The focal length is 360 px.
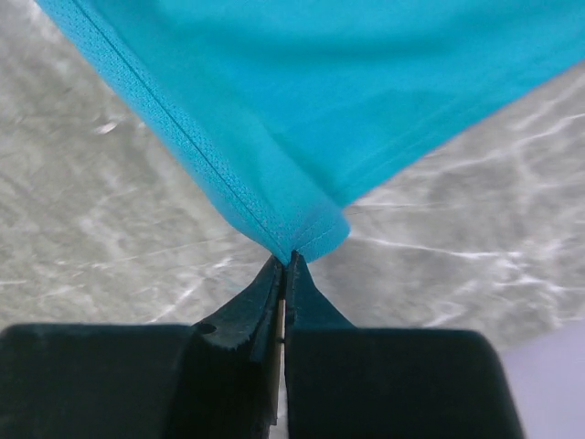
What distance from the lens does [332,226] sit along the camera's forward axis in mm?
198

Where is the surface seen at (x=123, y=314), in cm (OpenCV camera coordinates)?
(-10.3, 5.7, 21.1)

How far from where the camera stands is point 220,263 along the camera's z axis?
206 millimetres

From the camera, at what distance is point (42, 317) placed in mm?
204

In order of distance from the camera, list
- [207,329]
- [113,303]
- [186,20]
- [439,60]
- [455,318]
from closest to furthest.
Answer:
[207,329] → [186,20] → [439,60] → [113,303] → [455,318]

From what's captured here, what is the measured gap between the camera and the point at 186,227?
0.194m

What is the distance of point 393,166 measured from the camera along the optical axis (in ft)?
0.638

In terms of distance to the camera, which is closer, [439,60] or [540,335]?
[439,60]

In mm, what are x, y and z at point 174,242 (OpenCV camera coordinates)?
(-68, 14, 196)

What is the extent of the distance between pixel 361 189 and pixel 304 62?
0.235ft

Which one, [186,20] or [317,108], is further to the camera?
[317,108]

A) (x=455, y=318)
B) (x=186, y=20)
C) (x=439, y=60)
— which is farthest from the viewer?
(x=455, y=318)

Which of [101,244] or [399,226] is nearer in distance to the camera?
[101,244]

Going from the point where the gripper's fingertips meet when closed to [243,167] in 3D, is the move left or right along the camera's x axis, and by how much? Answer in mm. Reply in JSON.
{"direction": "left", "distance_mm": 22}

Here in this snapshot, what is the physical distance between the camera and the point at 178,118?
0.163m

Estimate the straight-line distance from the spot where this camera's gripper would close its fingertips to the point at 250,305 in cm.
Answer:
5.9

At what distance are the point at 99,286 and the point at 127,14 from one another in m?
0.140

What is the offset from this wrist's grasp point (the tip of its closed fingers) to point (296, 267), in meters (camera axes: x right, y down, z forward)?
(0.004, -0.001, -0.023)

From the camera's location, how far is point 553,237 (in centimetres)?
23.3

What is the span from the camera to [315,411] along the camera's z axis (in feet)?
0.097

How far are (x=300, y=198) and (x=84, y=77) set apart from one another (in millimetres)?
112

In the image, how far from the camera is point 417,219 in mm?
212

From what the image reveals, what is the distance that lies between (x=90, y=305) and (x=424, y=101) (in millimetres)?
214

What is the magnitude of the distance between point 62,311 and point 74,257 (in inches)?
1.49

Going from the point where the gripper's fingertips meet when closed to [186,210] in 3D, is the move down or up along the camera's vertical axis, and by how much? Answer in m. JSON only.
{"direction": "up", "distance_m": 0.022}

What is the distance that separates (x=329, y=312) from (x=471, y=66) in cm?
15.4

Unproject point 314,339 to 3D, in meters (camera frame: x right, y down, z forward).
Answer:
(0.001, 0.011, 0.033)
